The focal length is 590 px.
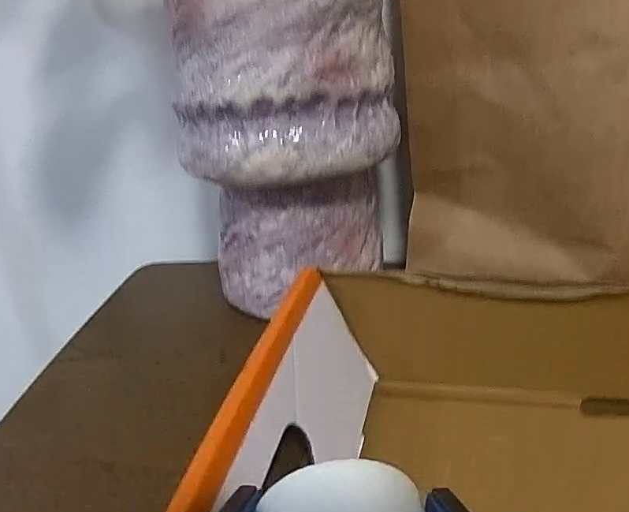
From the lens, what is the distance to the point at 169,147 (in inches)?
18.13

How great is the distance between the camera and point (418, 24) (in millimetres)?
342

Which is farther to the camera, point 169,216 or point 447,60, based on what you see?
point 169,216

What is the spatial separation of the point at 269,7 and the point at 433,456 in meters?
0.227

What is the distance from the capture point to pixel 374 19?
1.007 ft

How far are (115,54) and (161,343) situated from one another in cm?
24.1

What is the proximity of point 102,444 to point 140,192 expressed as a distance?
26.0cm

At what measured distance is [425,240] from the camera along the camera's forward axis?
37.5cm

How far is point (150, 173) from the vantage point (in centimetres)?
47.5

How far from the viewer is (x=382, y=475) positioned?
122 mm

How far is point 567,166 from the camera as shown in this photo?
32.5 centimetres

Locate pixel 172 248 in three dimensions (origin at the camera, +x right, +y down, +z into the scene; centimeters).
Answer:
(-12.3, -0.9, 49.9)

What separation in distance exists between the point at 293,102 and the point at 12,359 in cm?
50.3

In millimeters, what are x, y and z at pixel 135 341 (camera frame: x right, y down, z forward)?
(-116, 53, 365)

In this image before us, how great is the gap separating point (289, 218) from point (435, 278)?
108mm

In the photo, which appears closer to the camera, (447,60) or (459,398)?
(459,398)

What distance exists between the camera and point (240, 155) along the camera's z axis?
307 mm

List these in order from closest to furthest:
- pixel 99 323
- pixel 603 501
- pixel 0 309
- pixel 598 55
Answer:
1. pixel 603 501
2. pixel 598 55
3. pixel 99 323
4. pixel 0 309

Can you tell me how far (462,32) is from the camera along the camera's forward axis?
330 mm

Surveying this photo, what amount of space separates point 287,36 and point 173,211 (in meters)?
0.239

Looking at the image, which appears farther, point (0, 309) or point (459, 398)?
point (0, 309)

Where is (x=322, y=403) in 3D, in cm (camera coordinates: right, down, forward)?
(0.3, 5.9, 23.3)

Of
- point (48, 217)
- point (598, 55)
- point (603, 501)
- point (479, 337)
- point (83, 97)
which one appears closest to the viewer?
point (603, 501)
